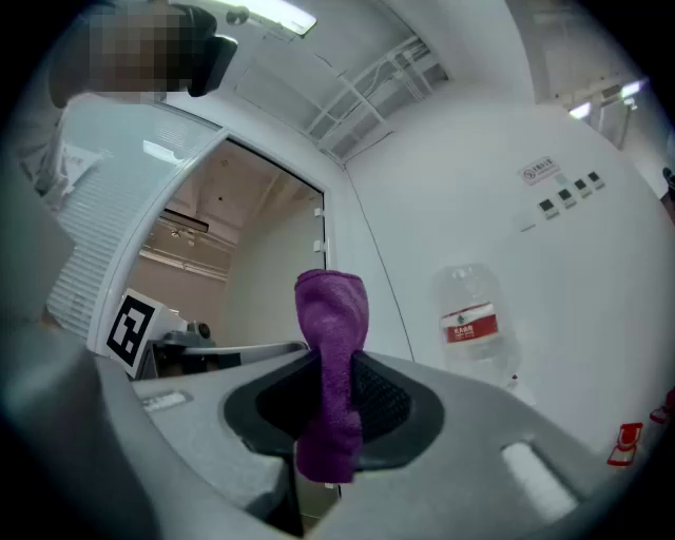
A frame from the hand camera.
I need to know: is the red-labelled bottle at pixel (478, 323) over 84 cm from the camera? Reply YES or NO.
NO
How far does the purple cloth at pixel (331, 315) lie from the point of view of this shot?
around 10.6 cm
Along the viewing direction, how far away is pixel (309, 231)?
around 115.9 cm
